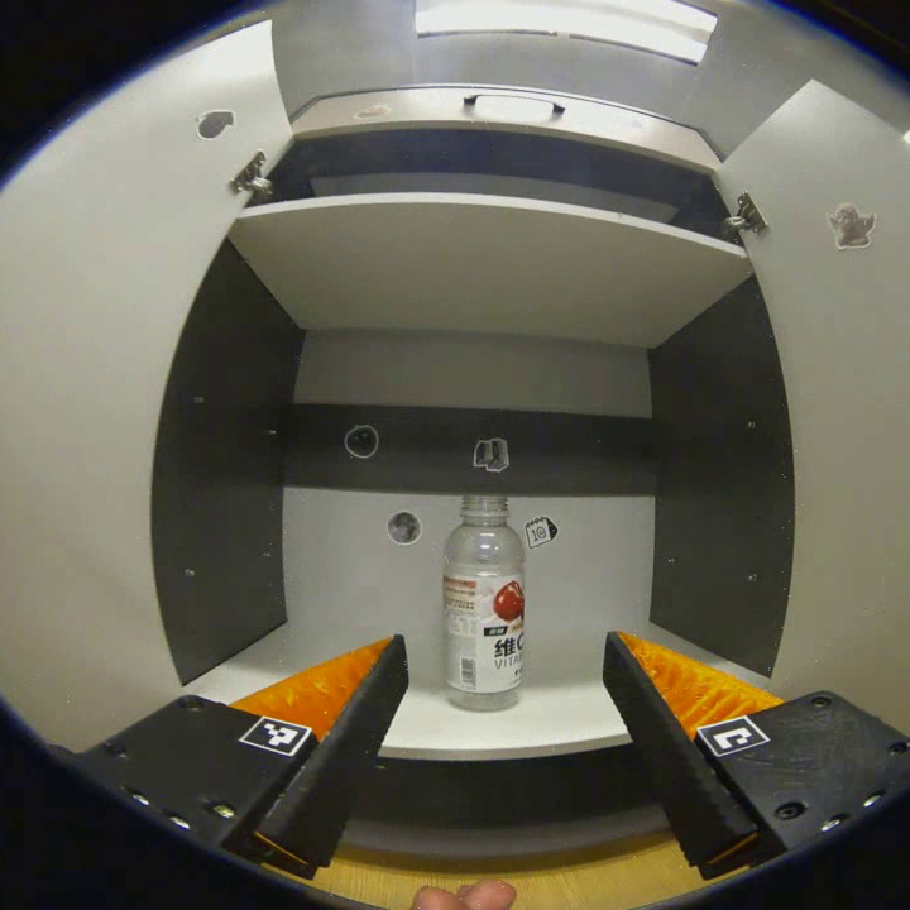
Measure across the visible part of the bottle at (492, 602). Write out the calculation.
Real size ≈ 5.8 cm
Edges: (442, 602), (525, 602)
Apparent size = 525 - 442 = 83 px
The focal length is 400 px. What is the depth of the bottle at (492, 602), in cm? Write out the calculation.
Distance = focal length × real size / apparent size = 400 × 5.8 / 83 = 28.0 cm
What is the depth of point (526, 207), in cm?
25.5
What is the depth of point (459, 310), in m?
0.431
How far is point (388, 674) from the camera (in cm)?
12.6
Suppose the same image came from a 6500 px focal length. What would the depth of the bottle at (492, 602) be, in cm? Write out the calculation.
Distance = focal length × real size / apparent size = 6500 × 5.8 / 83 = 454.2 cm
